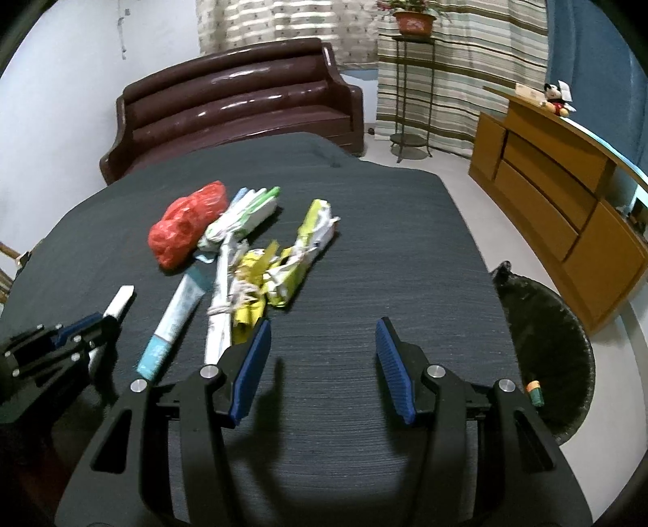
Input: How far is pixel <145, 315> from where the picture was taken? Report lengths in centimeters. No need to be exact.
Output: Roughly 15 centimeters.
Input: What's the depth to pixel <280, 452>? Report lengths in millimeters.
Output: Roughly 92 millimeters.
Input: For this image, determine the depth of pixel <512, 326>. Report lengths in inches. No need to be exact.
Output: Roughly 11 inches.
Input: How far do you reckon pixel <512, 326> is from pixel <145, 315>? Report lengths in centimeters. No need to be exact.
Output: Roughly 42 centimeters.
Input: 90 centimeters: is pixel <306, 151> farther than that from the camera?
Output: Nope.
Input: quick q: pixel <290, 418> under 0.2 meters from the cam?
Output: Yep.
